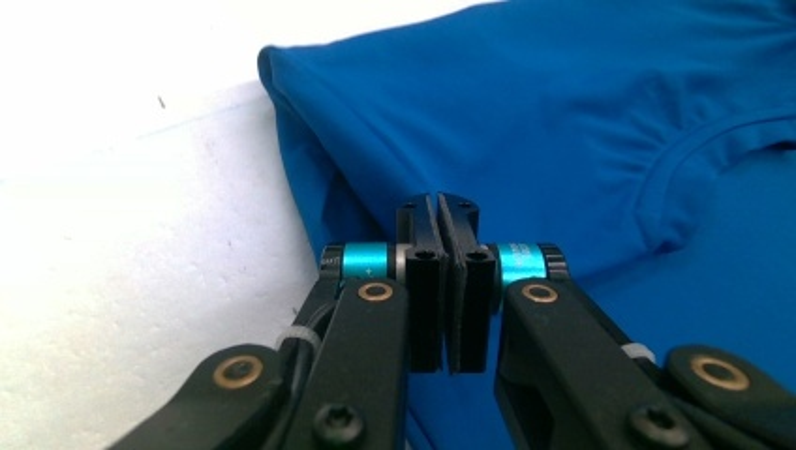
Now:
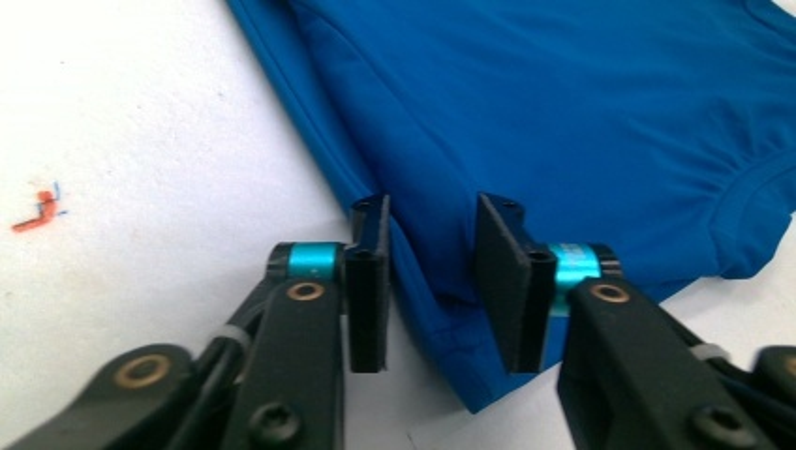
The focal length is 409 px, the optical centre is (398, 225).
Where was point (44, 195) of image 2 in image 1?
out of view
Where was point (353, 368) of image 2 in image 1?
on the gripper
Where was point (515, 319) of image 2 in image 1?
on the gripper
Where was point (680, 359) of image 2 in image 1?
on the gripper
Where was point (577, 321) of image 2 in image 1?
on the gripper
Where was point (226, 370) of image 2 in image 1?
on the gripper
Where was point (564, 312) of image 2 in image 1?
on the gripper
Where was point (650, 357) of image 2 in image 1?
on the gripper
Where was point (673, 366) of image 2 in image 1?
on the gripper
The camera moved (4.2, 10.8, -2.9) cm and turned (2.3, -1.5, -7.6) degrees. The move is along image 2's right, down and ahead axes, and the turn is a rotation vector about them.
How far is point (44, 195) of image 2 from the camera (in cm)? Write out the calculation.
Match in image 1: out of view, so can't triangulate
Depth by eye ≈ 9.8 cm
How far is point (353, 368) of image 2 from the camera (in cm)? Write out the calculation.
Match in image 1: it moves with the camera, so can't triangulate
Depth by eye ≈ 8.0 cm
